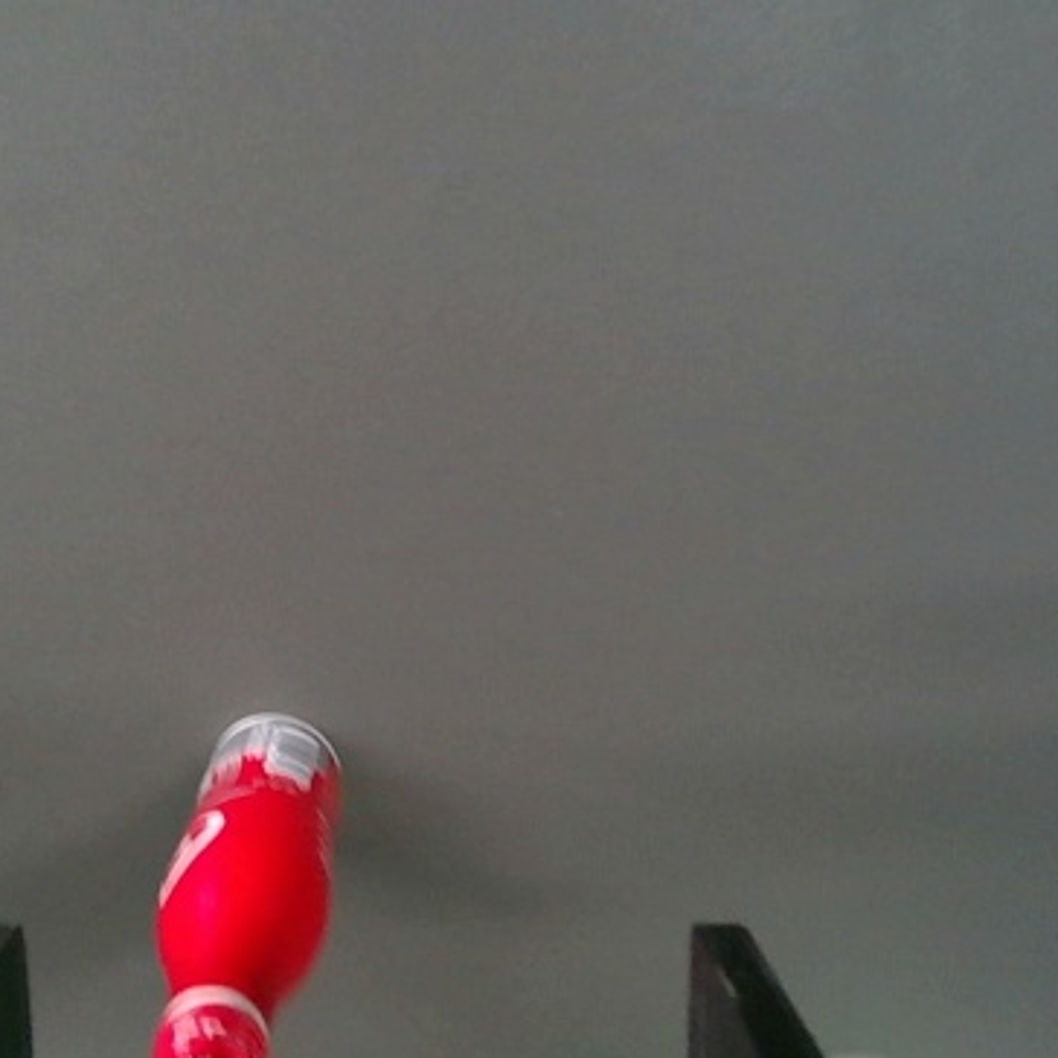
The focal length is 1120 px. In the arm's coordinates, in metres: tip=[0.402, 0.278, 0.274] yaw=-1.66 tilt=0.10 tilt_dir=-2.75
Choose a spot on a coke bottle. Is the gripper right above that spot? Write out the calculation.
Coke bottle: pixel (242, 919)
Where the gripper would land: (359, 535)
Offset right in the picture ≈ -0.035 m
Offset up in the picture ≈ -0.085 m
Picture right, in the arm's axes = (cos(yaw), sin(yaw)) = (cos(-1.66), sin(-1.66)) = (-0.089, -0.996)
Picture up, in the arm's axes = (-sin(yaw), cos(yaw)) = (0.996, -0.089)
Move = offset right × picture right + offset up × picture up = -0.035 × (-0.089, -0.996) + (-0.085) × (0.996, -0.089) = (-0.082, 0.042) m
Target = tip + move = (0.402, 0.278) + (-0.082, 0.042) = (0.320, 0.320) m
Length of the move = √((-0.082)² + 0.042²) = 0.092 m
Lined up (within 0.02 m)? 0.092 ≥ 0.02, so no
